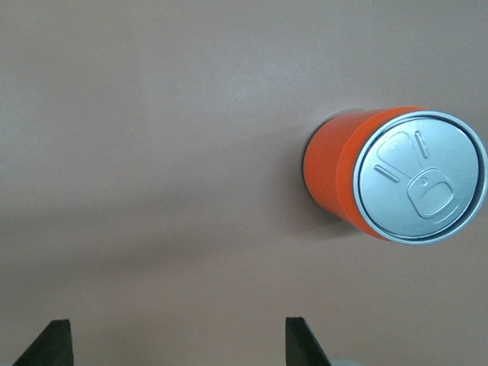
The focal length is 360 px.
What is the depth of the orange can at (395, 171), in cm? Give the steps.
Physical size ≈ 16.6 cm
Edge pixels: (381, 238), (410, 106)
Size in the image = √((410 − 381)² + (238 − 106)²) = 135 px
Depth = focal length × physical size / size in the image = 360 × 16.6 / 135 = 44.3 cm
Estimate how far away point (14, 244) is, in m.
0.671
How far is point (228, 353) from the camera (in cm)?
70.4
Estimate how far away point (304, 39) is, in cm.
60.7
